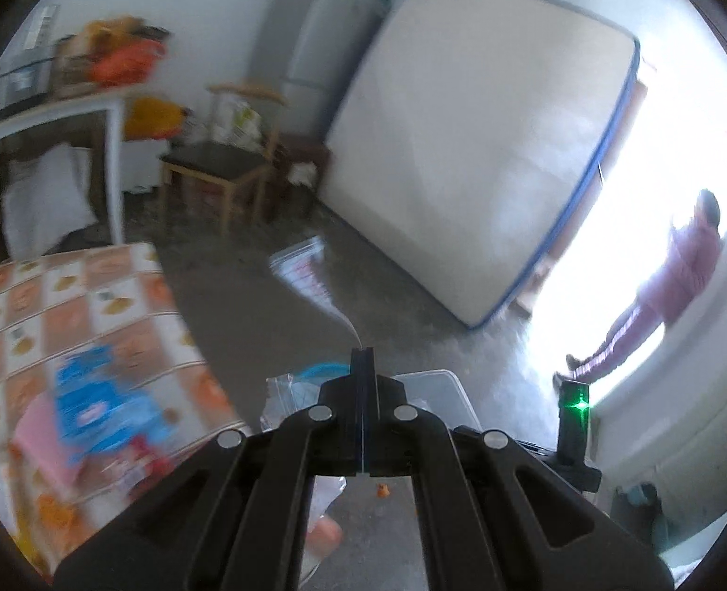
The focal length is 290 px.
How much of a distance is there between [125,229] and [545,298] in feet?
9.32

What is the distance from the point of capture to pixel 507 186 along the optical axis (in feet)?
3.68

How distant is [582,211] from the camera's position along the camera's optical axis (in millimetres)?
1795

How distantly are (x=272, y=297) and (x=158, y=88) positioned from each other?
5.856ft

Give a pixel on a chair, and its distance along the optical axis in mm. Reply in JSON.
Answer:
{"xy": [221, 170], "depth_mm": 928}

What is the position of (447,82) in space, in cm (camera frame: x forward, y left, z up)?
(113.5, -43.2, 108.6)

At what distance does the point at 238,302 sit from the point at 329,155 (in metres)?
0.91

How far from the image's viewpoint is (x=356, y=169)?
161.6 cm

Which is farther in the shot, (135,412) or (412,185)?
(412,185)

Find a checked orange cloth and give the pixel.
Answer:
(80, 307)

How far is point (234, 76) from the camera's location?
60.60 inches

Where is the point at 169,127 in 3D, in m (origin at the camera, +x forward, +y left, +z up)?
(1.283, 1.229, 1.050)

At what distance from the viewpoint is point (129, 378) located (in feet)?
0.84

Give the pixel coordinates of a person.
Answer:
(668, 288)

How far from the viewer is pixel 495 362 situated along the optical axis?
4.217 ft

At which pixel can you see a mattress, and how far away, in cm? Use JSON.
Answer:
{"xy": [475, 142], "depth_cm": 115.4}

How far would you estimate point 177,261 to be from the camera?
3.443ft

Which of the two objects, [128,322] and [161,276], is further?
[161,276]

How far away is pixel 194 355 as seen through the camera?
32.8 cm

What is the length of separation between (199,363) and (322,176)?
1.39 metres

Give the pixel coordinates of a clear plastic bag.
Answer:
[302, 264]

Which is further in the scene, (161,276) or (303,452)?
(161,276)
